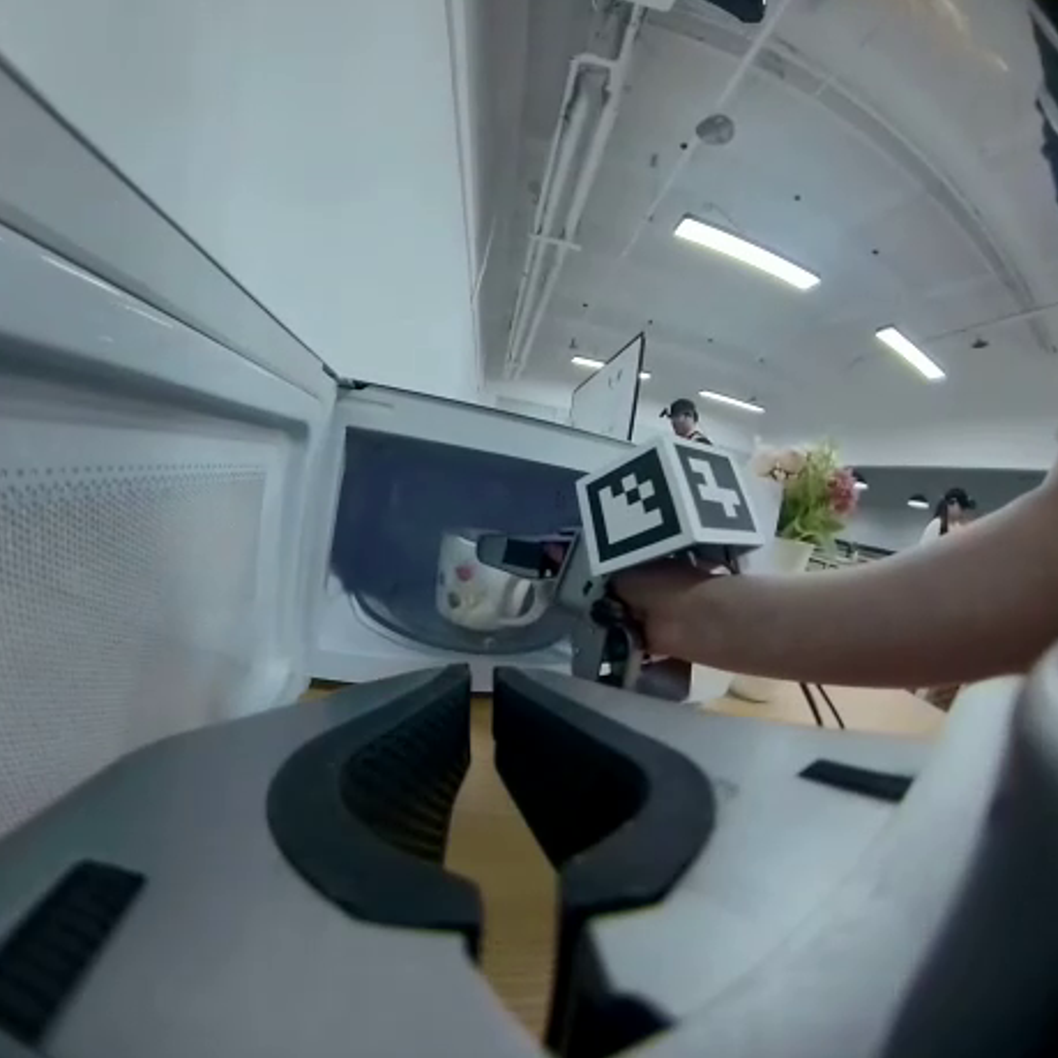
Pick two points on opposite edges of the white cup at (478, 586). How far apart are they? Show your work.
Physical size ≈ 11.3 cm
Opposite edges: (437, 561), (535, 622)
Size in pixels = √((535 − 437)² + (622 − 561)²) = 115 px
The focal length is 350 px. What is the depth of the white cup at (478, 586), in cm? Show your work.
Depth = focal length × physical size / size in pixels = 350 × 11.3 / 115 = 34.4 cm
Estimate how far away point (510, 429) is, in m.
0.265
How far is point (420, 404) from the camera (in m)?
0.248
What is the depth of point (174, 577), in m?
0.094
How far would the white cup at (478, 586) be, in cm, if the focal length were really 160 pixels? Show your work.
Depth = focal length × physical size / size in pixels = 160 × 11.3 / 115 = 15.7 cm
